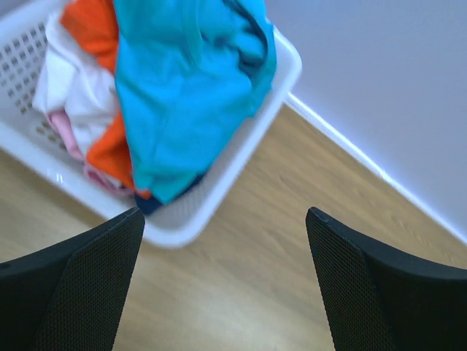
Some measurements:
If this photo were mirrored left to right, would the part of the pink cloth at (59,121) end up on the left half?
No.

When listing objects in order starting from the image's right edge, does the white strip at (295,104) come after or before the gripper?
Before.

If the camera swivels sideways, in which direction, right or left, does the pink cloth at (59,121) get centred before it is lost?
Left.

